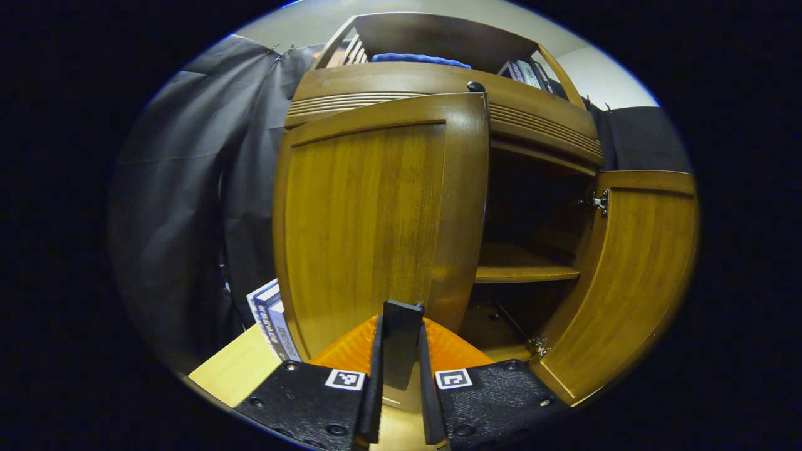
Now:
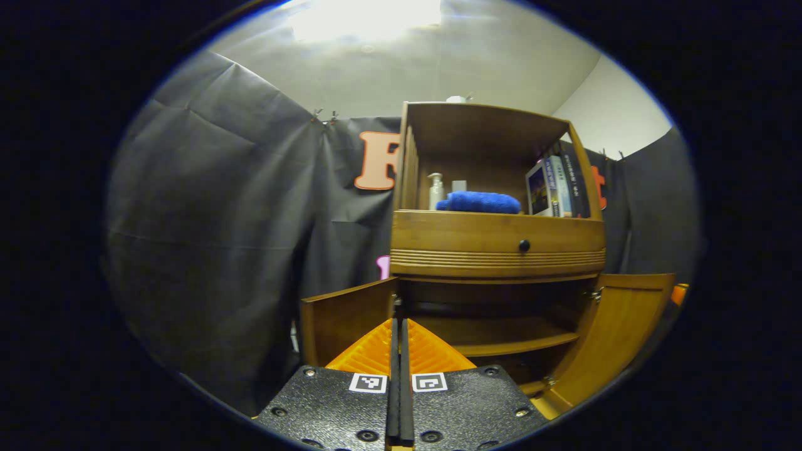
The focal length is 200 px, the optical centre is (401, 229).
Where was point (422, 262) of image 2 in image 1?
[327, 108]
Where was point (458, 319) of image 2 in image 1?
hidden
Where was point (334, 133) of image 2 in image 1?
[289, 59]
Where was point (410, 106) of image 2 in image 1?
[358, 18]
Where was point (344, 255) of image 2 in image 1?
[274, 164]
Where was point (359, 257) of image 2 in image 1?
hidden
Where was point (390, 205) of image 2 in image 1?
hidden
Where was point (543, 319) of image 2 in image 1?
[521, 247]
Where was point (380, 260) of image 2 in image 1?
hidden
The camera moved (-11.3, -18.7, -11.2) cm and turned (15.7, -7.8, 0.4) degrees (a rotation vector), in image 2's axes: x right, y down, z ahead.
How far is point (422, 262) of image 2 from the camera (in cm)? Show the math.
Same point in image 1: (327, 108)
Lens distortion: too large to triangulate
Estimated depth ≈ 37.4 cm
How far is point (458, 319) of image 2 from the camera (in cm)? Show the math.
Same point in image 1: hidden, so can't triangulate
Estimated depth ≈ 63.0 cm
